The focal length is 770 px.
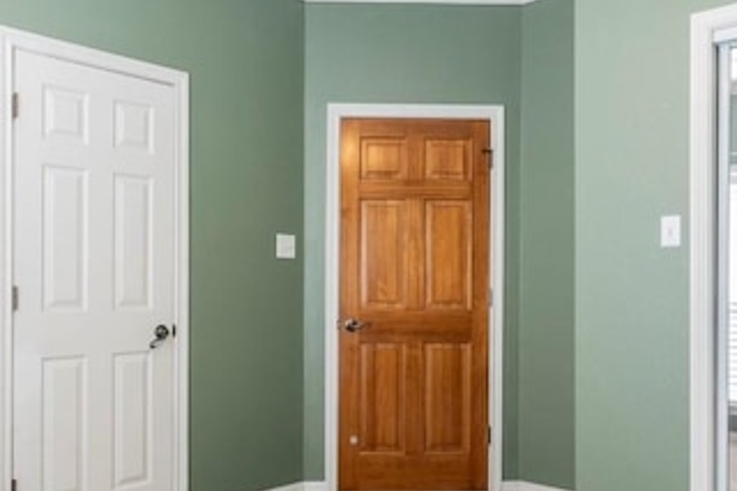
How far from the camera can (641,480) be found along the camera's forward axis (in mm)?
2911

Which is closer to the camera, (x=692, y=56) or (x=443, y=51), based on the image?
(x=692, y=56)

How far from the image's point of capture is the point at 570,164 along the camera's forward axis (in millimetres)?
4125

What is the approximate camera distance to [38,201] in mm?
3066

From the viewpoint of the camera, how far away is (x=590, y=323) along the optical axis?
10.2 ft

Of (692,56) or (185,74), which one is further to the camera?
(185,74)

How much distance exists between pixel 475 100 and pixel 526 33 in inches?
18.0

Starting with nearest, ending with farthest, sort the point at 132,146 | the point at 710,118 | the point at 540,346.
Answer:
1. the point at 710,118
2. the point at 132,146
3. the point at 540,346

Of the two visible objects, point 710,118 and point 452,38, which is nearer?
point 710,118

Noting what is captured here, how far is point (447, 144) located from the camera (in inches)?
169

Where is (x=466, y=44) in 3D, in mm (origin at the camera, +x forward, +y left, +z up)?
(4315, -534, 1092)

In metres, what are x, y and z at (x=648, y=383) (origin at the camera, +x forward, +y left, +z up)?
(2.92, -1.06, -0.53)

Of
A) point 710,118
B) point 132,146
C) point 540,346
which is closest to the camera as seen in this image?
point 710,118

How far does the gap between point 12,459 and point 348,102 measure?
2.47 meters

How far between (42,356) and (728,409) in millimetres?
2625

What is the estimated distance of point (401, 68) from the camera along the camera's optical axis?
4.30 m

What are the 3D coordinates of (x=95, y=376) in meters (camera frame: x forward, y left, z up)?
(3.24, 1.17, -0.56)

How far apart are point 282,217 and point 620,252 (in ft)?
6.02

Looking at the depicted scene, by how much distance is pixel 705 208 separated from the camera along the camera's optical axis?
2804 mm

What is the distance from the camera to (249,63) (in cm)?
401

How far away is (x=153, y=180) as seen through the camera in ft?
11.5

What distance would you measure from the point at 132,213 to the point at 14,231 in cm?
55

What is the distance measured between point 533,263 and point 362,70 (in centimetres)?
142
